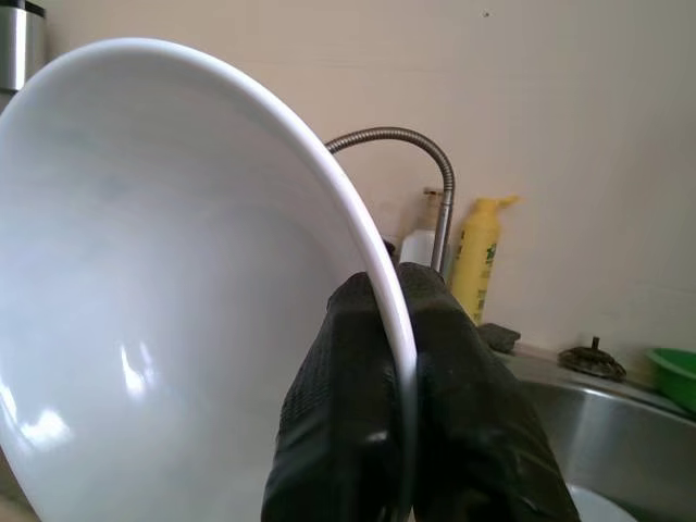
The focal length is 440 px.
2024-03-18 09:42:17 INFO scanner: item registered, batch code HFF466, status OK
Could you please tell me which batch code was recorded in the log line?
The batch code recorded was HFF466.
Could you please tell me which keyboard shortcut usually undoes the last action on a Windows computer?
Ctrl+Z
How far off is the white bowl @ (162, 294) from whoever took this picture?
0.138 m
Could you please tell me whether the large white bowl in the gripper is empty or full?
The large white bowl is empty.
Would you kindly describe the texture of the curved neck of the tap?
Ribbed metal
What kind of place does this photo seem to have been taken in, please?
It was taken at a sink, most likely in a kitchen.
